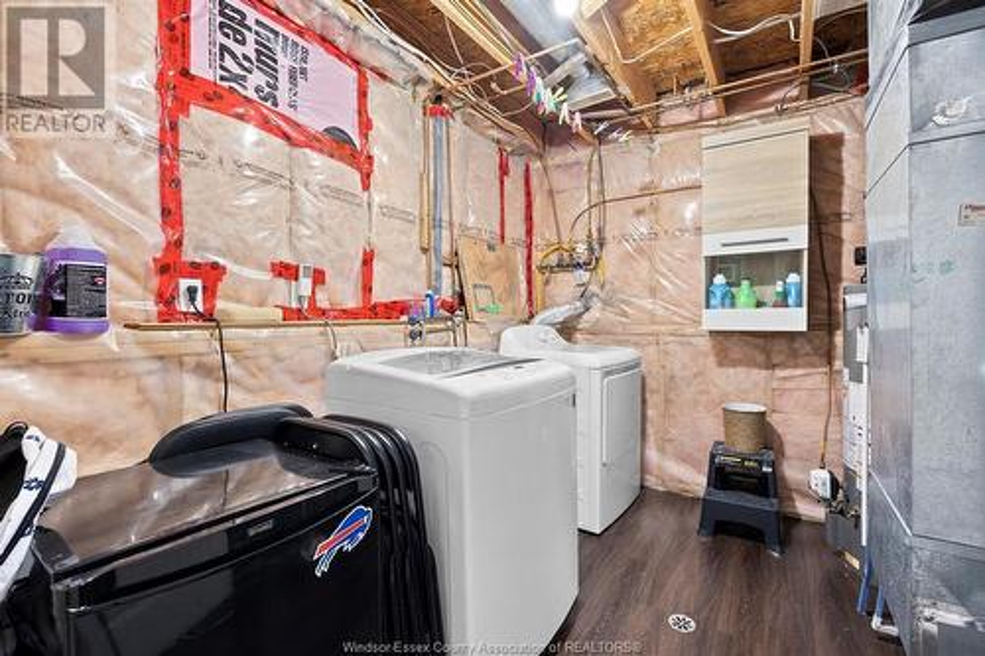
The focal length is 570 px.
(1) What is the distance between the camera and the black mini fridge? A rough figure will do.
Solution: 0.9 m
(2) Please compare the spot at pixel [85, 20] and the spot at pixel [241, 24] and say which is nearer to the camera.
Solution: the spot at pixel [85, 20]
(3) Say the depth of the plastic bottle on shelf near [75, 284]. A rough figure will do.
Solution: 1.4 m
